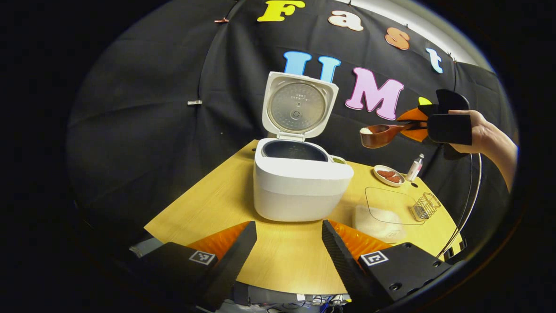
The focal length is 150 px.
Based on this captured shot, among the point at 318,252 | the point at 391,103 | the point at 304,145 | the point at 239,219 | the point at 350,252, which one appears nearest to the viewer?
the point at 350,252

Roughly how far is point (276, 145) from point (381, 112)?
694 millimetres

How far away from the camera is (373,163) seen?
2.768ft

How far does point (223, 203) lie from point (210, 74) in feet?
2.795

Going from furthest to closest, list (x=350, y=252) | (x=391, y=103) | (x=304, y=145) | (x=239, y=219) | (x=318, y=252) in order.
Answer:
(x=391, y=103), (x=304, y=145), (x=239, y=219), (x=318, y=252), (x=350, y=252)

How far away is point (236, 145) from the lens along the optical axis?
964mm

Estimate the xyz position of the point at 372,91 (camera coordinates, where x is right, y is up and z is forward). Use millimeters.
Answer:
(534, 427, 670)

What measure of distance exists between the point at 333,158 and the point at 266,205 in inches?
21.90

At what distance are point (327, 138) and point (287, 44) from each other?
27.54 inches

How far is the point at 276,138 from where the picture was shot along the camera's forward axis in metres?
0.540

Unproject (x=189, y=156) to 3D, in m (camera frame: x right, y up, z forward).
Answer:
(-0.589, 0.003, 0.883)

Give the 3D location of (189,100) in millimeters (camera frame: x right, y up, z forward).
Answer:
(-533, 375, 731)

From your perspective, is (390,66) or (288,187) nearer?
(288,187)

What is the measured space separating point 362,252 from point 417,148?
1130 millimetres

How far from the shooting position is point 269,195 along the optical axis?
11.89 inches

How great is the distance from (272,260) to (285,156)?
1.276 ft

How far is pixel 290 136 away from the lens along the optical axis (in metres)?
0.542

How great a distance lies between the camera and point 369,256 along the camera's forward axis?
2.35 inches

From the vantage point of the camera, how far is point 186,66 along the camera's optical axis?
57.9cm

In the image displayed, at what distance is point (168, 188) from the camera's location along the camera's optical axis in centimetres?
74.8

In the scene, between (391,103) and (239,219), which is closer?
(239,219)

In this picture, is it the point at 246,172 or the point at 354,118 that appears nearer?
the point at 246,172

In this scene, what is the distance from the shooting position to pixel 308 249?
278 mm
